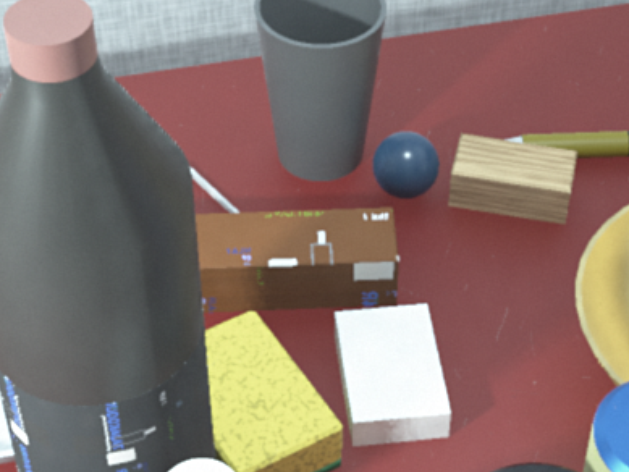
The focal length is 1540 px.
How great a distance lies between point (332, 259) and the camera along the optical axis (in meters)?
0.830

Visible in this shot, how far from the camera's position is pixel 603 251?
0.831 meters

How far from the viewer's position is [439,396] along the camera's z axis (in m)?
0.783

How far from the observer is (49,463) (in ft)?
2.117

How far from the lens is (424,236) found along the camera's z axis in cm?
89.4

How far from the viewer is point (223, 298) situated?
844 millimetres
